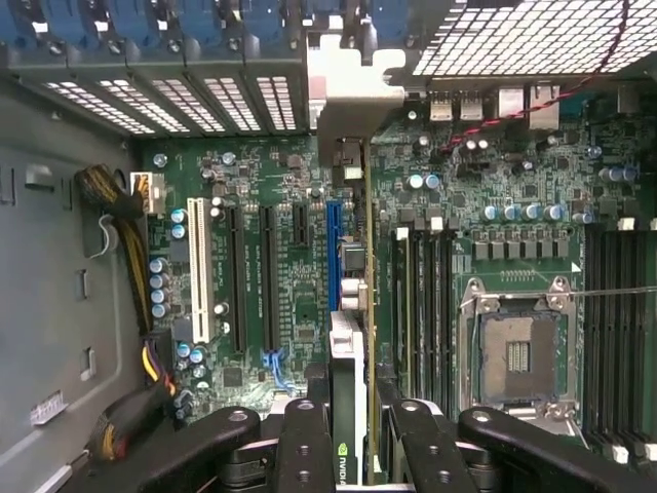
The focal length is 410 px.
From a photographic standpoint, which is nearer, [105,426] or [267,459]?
[267,459]

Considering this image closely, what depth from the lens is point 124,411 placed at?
19.0 centimetres

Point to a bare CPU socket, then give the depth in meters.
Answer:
(518,354), 0.258 meters

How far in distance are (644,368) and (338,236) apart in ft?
0.715

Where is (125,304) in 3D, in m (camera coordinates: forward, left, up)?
(0.234, 0.117, -0.031)

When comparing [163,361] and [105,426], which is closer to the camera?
[105,426]

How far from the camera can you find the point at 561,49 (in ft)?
0.601

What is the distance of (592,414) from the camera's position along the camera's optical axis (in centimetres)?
26.0

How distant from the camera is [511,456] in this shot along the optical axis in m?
0.091

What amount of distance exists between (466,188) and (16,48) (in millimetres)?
226

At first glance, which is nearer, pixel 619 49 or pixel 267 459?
pixel 267 459

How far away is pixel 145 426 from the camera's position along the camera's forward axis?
0.201 metres

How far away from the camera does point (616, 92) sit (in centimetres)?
23.0

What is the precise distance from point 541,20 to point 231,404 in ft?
0.840

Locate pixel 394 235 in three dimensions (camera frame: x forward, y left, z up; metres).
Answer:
(0.251, -0.042, 0.010)

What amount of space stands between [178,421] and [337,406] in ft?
0.537

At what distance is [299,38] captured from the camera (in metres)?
0.139

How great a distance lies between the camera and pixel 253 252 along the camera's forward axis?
0.251 metres

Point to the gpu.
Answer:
(354,339)
